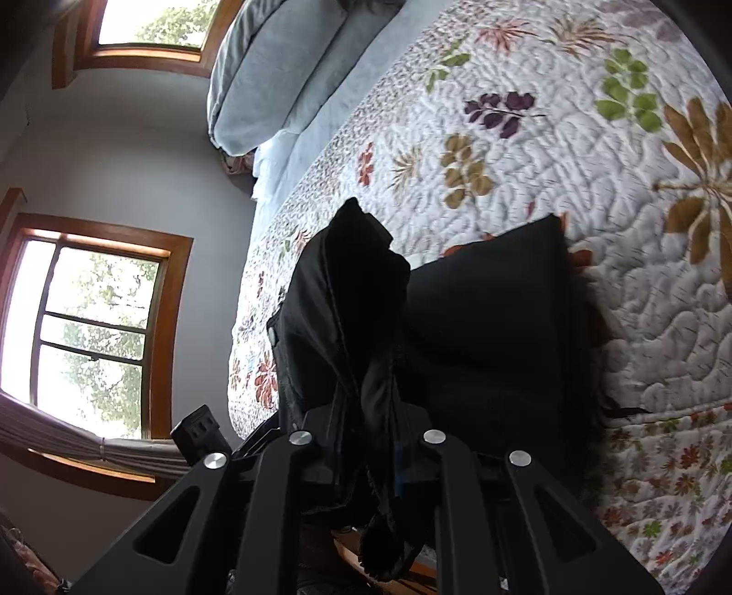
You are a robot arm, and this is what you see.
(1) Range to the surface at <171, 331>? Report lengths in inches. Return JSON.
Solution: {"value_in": 56.5}
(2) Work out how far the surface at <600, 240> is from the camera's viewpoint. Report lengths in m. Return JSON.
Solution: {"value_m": 0.126}
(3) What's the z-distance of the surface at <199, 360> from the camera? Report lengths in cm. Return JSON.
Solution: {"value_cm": 150.4}
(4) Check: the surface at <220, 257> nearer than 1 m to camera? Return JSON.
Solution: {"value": false}
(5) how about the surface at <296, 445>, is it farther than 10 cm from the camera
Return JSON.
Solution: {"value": false}
